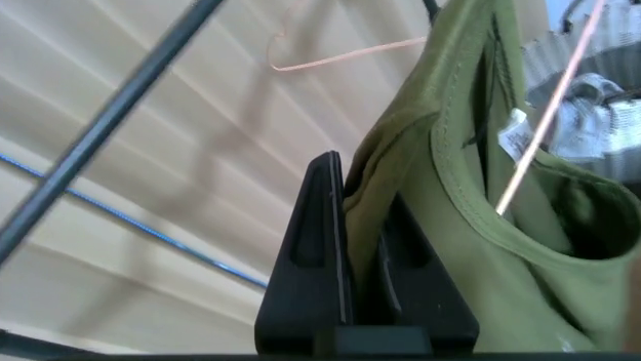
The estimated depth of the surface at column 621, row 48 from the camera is 878 millimetres.
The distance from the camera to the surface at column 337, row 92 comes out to 828 millimetres.
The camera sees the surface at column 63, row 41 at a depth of 465 millimetres.
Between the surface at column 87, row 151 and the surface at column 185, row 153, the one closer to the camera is the surface at column 87, row 151.
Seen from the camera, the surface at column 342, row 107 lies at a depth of 854 millimetres.
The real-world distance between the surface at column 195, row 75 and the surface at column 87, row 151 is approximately 347 millimetres.
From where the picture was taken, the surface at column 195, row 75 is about 613 millimetres away.
